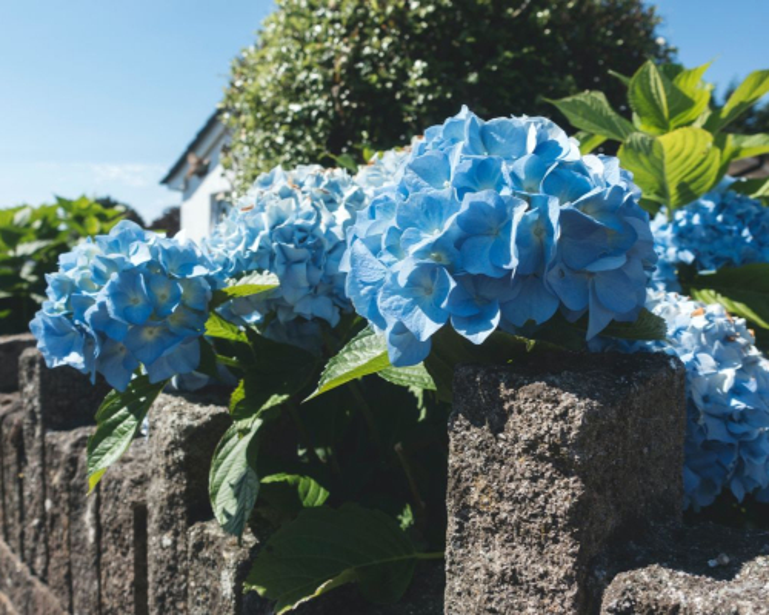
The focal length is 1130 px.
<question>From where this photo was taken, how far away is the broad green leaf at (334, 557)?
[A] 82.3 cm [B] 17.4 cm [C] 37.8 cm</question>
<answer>A</answer>
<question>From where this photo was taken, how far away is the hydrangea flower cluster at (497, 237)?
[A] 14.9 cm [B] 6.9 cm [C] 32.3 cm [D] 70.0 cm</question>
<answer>D</answer>
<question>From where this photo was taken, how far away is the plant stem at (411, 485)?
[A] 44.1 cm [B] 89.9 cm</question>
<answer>B</answer>
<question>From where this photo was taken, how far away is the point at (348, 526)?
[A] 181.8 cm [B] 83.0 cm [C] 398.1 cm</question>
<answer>B</answer>
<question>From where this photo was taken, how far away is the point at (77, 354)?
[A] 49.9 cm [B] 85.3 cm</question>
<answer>B</answer>
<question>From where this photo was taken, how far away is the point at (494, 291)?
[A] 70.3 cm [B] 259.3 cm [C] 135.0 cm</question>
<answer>A</answer>
